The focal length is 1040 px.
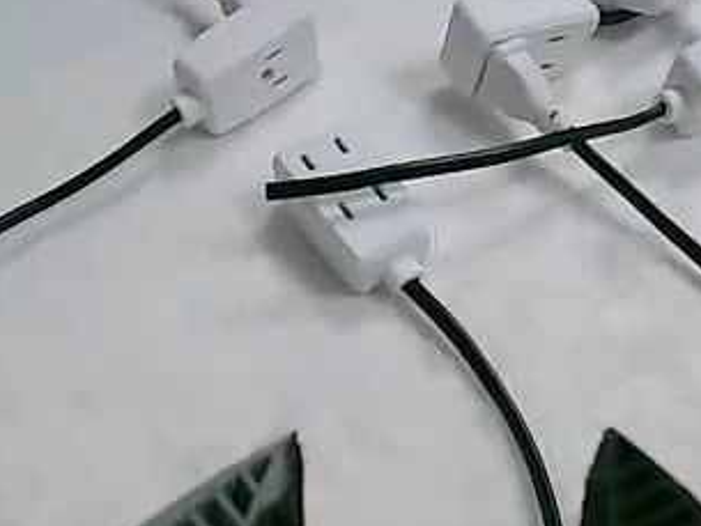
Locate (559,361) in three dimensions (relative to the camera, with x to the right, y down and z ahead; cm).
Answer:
(5.3, 2.5, 26.6)

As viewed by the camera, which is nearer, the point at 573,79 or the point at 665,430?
the point at 665,430

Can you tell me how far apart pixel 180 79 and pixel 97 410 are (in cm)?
10.4

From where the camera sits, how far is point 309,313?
275 millimetres

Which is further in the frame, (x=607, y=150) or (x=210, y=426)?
(x=607, y=150)

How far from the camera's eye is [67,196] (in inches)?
11.72

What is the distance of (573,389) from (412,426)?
0.136 feet

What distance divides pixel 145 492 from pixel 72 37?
0.502ft

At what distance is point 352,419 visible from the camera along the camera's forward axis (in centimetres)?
25.9

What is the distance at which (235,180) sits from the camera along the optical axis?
0.298 metres

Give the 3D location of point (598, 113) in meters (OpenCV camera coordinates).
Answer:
(0.072, -0.044, 0.307)

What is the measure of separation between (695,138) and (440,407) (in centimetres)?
11.3

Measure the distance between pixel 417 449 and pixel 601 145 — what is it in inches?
4.22

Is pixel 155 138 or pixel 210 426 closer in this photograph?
pixel 210 426

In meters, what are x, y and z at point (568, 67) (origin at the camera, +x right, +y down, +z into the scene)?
(0.065, -0.059, 0.315)

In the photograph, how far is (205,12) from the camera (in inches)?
13.16

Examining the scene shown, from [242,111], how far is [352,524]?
12.6 cm

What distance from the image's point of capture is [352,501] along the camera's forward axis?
24.8 centimetres

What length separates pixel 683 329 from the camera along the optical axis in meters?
0.269

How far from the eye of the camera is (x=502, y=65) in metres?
0.303

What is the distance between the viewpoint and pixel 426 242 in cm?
28.3
